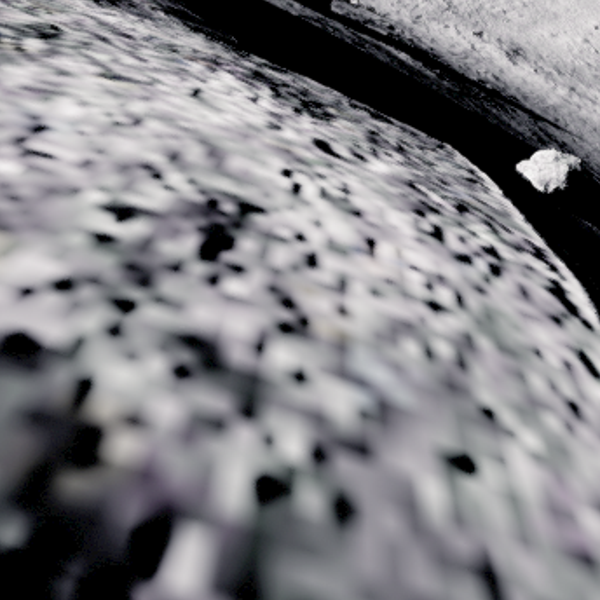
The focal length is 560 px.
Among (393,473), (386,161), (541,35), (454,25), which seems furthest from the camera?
(541,35)

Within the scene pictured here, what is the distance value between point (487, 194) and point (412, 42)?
26092 mm

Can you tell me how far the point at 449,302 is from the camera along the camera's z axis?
0.57m

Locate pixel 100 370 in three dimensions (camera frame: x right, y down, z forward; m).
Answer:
(-0.12, 0.04, 0.34)

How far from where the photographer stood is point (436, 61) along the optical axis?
69.3 feet

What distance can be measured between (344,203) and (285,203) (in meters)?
0.09

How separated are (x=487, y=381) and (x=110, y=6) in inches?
60.3

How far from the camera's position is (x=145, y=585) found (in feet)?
0.87

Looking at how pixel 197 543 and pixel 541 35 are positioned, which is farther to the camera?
pixel 541 35

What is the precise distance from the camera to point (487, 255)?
0.70 m

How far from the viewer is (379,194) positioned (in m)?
0.76

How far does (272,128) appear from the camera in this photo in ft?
2.82

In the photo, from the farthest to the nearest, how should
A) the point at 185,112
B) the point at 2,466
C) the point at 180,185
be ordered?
the point at 185,112, the point at 180,185, the point at 2,466

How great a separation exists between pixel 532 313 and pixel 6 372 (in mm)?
519

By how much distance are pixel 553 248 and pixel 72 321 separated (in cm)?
82

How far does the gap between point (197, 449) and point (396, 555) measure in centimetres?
13

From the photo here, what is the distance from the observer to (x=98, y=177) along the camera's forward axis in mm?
528

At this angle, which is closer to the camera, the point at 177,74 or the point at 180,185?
the point at 180,185

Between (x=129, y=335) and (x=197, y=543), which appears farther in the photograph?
(x=129, y=335)

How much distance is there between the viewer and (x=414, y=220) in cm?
71

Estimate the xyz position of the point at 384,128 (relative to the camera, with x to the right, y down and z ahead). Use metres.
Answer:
(0.20, -0.41, 1.31)

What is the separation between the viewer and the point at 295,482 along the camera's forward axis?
1.11 ft

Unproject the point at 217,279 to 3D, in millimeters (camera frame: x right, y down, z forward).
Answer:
(-68, -17, 458)
